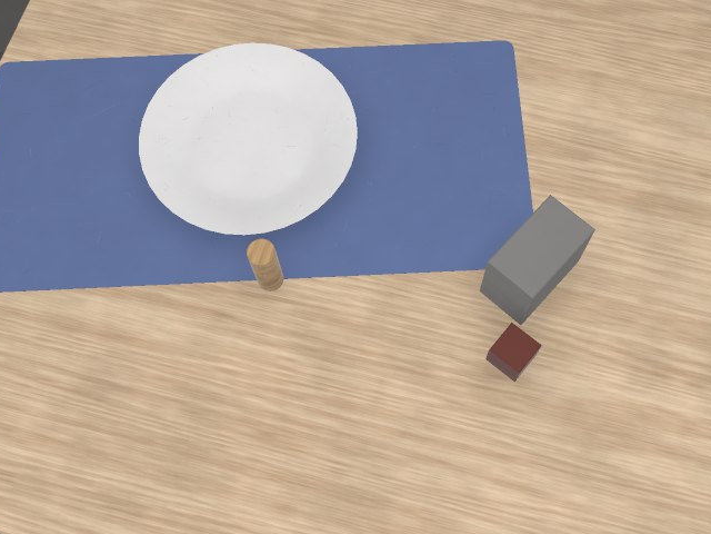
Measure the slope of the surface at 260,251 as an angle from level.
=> ~0°
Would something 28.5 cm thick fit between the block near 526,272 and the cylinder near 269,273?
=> No
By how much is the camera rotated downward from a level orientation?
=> ~68°
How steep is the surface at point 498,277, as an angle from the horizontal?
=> ~89°
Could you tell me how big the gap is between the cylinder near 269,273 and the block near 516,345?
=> ~22.0 cm
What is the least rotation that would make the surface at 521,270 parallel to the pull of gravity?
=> ~90°
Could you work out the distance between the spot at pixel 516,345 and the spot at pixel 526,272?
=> ~7.5 cm
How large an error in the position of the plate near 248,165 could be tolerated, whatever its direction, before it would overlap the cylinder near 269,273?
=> ~2.8 cm
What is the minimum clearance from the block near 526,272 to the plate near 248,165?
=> ~17.9 cm
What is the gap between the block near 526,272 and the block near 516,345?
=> ~1.4 cm
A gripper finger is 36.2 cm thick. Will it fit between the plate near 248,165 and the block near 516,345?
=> No
